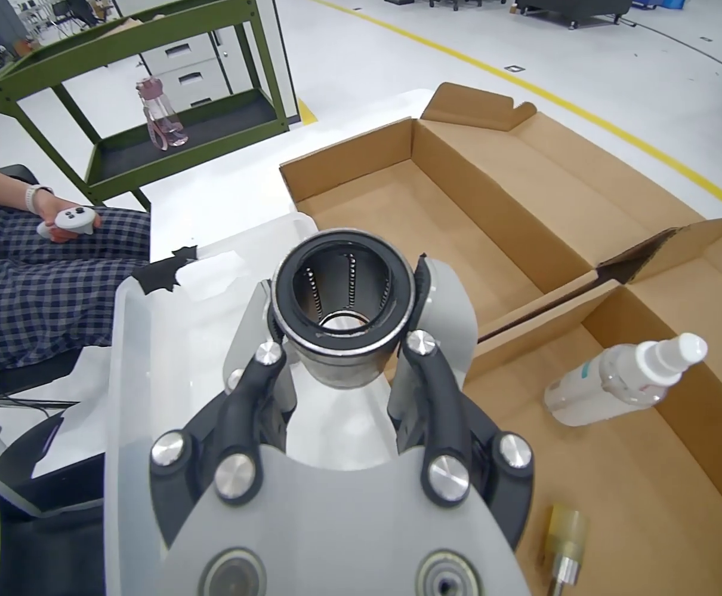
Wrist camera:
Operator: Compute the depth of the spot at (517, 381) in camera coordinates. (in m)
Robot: Approximately 0.267 m.
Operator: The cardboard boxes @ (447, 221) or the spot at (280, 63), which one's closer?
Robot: The cardboard boxes @ (447, 221).
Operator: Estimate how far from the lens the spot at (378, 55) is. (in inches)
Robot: Approximately 89.8 in.
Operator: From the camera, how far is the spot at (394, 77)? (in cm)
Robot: Approximately 200.3 cm.
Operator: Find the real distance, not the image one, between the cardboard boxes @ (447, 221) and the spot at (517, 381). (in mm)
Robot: Approximately 211 mm.
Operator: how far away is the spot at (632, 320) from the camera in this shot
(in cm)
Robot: Approximately 23.4 cm.
